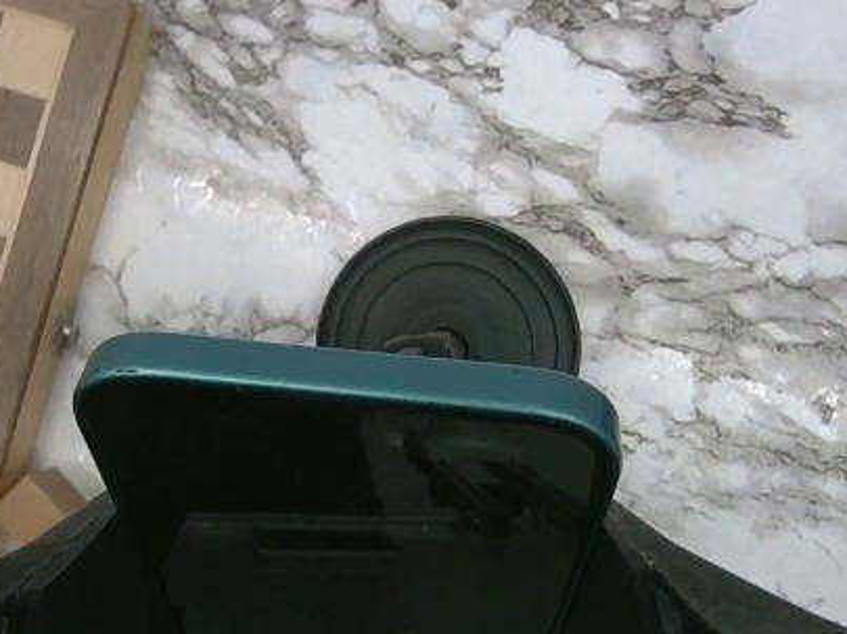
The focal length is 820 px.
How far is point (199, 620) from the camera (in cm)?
14.5
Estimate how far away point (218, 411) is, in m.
0.11
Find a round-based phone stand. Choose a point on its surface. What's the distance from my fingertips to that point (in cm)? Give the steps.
Where the fingertips would meet: pixel (358, 498), depth ≈ 14.9 cm
Round-based phone stand: pixel (459, 289), depth ≈ 34.4 cm
Ahead = object depth - fingertip depth = 34.4 - 14.9 = 19.5 cm
Right of the fingertips ≈ 3.4 cm
Down from the fingertips ≈ -6.1 cm
Straight-line distance = sqrt(ahead^2 + right^2 + down^2) = sqrt(19.5^2 + 3.4^2 + (-6.1)^2) = 20.7 cm
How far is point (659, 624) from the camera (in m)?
0.09
